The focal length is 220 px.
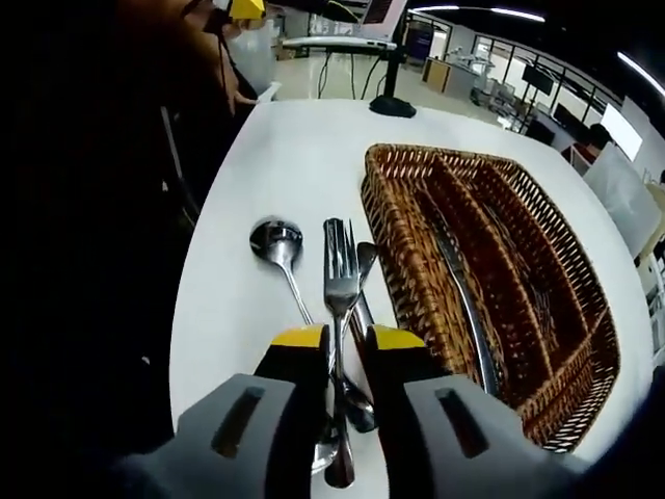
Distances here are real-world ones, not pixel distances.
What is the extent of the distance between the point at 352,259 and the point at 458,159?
0.604 feet

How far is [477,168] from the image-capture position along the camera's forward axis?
24.8 centimetres

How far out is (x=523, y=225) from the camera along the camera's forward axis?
18.6 centimetres

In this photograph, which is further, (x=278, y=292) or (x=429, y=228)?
(x=429, y=228)

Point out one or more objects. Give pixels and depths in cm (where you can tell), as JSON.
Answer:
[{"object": "brown woven wicker tray", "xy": [582, 312]}, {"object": "white tabletop", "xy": [260, 166], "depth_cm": 25.9}, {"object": "shiny steel fork", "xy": [340, 301], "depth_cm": 15.3}, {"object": "round-bowled steel spoon", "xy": [276, 244], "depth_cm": 17.4}]

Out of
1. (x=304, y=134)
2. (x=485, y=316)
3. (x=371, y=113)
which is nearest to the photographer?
(x=485, y=316)

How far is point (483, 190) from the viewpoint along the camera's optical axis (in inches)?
9.68

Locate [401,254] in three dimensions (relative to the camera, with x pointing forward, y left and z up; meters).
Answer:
(0.142, -0.039, -0.014)

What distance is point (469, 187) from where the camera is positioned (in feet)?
0.839

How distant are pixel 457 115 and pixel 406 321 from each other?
56.8cm

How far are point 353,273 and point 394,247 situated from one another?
0.038 meters

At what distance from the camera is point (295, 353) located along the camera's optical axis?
8.4 centimetres

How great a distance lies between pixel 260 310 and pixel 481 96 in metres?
5.627

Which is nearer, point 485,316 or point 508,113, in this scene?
point 485,316

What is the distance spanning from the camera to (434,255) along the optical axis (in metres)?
0.187

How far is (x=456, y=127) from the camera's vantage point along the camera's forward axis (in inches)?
16.25

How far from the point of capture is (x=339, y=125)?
348mm

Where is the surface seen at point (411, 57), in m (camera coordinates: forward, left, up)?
(4.208, -1.807, 4.591)
